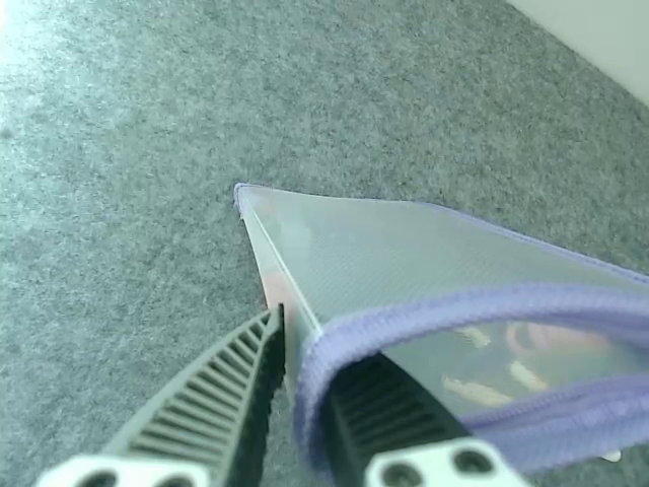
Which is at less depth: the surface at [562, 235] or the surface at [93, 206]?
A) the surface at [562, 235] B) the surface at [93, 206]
B)
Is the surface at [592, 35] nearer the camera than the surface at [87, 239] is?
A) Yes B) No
B)
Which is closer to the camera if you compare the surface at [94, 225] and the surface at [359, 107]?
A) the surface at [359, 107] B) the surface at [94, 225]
B)
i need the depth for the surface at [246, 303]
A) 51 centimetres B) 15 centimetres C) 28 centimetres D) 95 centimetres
C)
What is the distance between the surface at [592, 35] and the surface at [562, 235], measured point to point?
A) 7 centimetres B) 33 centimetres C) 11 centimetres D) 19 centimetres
D)
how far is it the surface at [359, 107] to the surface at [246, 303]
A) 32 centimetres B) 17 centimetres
B)
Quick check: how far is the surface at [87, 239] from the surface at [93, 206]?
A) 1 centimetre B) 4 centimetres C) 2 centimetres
C)
